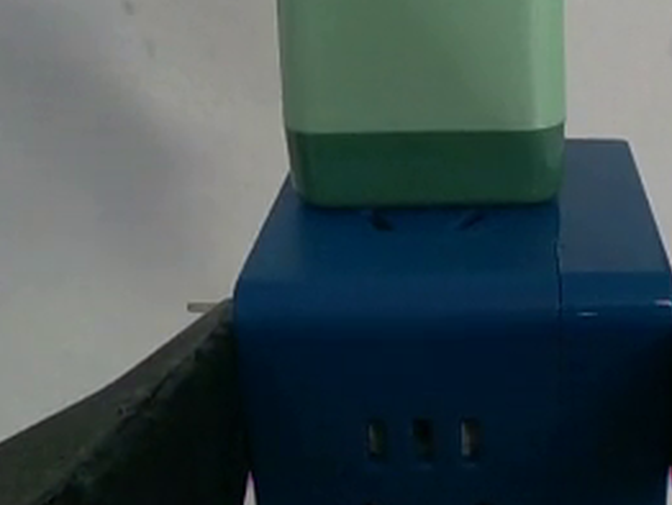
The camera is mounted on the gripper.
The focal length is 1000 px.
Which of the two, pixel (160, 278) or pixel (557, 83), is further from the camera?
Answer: Pixel (160, 278), by depth.
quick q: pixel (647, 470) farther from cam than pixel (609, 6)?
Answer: Nope
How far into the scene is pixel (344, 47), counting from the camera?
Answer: The depth is 0.137 m.
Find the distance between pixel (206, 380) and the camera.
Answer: Close to 0.131 m.
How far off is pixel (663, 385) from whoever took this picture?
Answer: The depth is 0.128 m.
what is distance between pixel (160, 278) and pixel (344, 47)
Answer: approx 0.173 m
